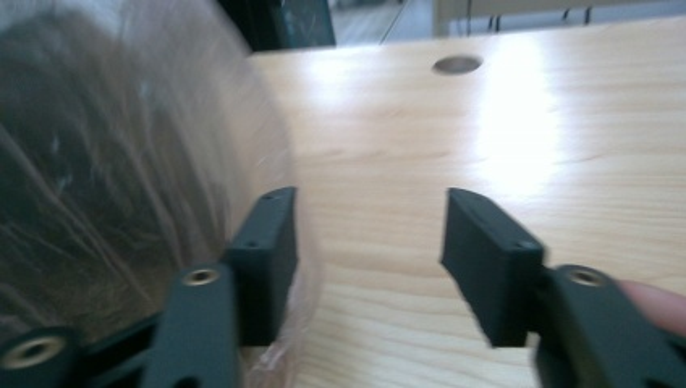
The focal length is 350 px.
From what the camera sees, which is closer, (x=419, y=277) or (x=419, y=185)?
(x=419, y=277)

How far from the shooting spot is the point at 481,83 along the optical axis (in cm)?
33.8

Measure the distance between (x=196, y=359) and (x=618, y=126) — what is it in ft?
1.005

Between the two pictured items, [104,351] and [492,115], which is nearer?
[104,351]

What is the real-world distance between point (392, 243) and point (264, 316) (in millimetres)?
144

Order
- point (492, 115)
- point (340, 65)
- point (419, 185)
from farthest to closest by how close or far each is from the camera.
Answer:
point (340, 65) > point (492, 115) > point (419, 185)

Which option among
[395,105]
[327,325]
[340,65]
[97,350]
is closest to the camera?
[97,350]

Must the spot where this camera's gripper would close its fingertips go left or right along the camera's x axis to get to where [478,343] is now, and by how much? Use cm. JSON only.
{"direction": "right", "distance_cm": 5.3}

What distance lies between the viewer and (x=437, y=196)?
0.234 m

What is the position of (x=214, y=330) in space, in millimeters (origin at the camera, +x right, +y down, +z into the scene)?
(-20, 22, 55)

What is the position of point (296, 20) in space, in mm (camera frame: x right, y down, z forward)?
(-215, -822, 1660)

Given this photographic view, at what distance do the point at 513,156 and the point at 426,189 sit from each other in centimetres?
7.0

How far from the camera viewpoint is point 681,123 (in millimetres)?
241

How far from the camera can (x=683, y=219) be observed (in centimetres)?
18.6

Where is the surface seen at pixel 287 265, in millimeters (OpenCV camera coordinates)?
(-14, 18, 87)

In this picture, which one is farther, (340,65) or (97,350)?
(340,65)

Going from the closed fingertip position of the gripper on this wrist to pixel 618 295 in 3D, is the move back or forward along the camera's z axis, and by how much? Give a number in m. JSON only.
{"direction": "back", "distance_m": 0.050}

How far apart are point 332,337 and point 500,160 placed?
16.7 cm

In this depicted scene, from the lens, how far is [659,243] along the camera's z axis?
17.9 centimetres

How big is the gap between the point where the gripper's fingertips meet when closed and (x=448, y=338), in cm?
8.9

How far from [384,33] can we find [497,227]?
102.27 inches

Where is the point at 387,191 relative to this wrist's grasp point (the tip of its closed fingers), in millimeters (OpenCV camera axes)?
(23, -8, 135)

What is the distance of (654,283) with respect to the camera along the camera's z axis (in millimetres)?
164

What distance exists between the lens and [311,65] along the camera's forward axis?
465mm

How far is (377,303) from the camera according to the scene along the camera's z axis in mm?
184

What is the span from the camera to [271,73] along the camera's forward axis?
1.542ft

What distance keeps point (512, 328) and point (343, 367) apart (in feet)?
0.355
